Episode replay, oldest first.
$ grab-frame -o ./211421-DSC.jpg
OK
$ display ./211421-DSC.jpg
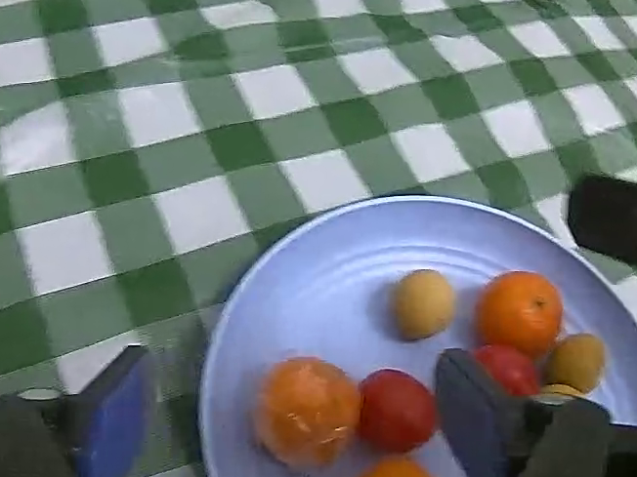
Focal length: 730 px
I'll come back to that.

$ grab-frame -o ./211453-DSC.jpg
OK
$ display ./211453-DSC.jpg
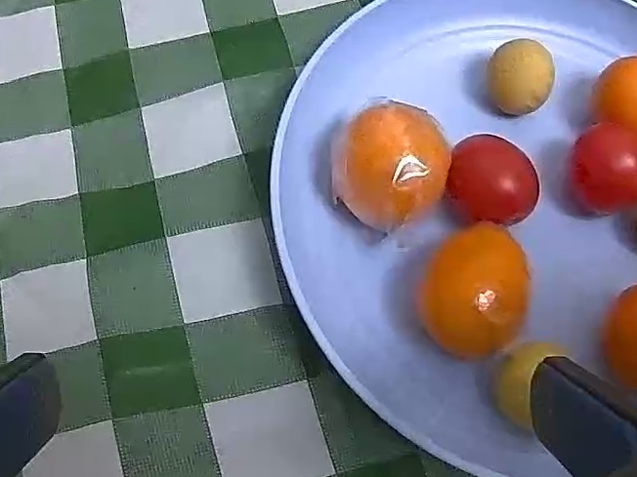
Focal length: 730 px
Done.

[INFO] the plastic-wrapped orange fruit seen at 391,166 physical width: 3.9 cm.
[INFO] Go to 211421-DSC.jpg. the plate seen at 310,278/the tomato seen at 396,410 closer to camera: The tomato.
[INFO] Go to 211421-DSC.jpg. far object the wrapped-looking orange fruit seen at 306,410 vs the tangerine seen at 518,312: The tangerine.
